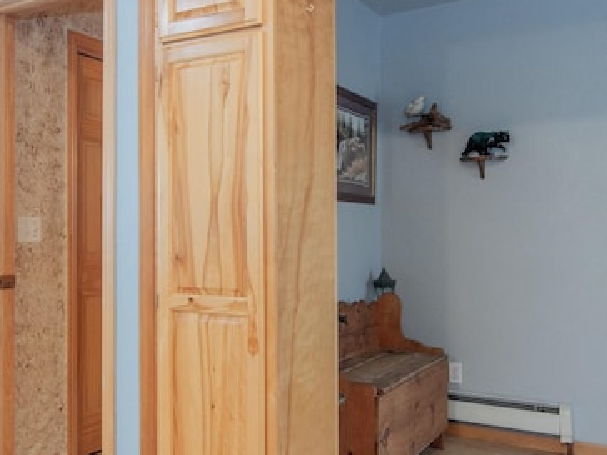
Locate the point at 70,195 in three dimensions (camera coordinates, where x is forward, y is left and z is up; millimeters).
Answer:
(2997, 1144, 156)

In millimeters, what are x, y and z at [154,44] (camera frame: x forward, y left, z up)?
(2003, 492, 604)

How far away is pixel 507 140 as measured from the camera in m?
3.49

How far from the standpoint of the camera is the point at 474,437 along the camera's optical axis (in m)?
3.58

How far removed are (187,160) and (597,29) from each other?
2513 millimetres

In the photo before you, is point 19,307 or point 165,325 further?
point 19,307

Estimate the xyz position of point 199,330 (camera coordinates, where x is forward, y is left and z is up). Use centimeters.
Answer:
(195, 33, -33)

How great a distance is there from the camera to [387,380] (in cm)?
279

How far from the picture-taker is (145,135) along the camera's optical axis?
79.0 inches

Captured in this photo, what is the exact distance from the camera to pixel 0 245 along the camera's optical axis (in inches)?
101

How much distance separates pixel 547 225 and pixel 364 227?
39.8 inches

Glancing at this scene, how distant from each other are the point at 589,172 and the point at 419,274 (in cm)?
109

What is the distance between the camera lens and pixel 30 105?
2770 millimetres

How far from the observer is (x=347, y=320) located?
3.22 metres

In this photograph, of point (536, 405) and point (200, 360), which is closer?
point (200, 360)

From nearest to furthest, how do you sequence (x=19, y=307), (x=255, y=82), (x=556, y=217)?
1. (x=255, y=82)
2. (x=19, y=307)
3. (x=556, y=217)

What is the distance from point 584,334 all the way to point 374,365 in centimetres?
118

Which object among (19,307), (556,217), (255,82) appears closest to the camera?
(255,82)

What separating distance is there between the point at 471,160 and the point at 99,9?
7.18 feet

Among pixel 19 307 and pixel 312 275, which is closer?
pixel 312 275

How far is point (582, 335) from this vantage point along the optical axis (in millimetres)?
3355

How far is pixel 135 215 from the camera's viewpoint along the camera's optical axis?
80.6 inches

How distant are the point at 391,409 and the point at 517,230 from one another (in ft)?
4.52
